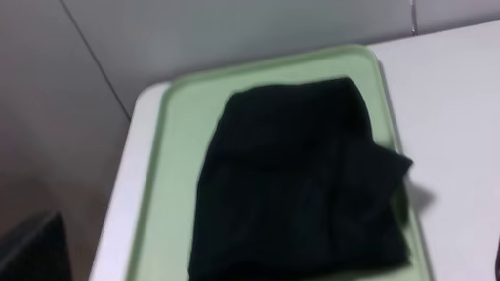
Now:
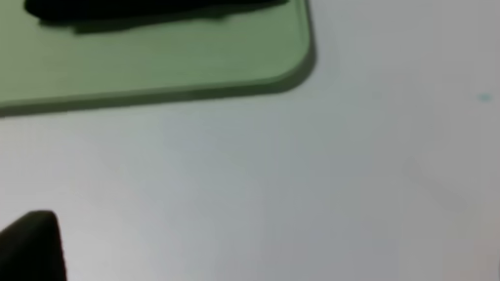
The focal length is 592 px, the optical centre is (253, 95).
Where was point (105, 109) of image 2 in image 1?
out of view
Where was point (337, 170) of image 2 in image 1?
out of view
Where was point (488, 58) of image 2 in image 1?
out of view
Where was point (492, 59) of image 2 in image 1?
out of view
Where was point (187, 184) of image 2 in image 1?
out of view
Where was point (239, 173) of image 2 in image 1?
out of view
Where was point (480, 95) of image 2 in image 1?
out of view
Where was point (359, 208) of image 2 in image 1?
out of view
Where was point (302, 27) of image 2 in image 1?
out of view
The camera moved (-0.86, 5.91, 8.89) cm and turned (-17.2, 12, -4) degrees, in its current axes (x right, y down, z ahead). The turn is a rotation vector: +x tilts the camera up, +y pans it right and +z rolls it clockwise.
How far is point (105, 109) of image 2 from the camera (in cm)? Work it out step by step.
Match in image 1: out of view, so can't triangulate
Depth ~ 40.0 cm
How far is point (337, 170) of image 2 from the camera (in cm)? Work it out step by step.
Match in image 1: out of view, so can't triangulate
Depth ~ 37.2 cm
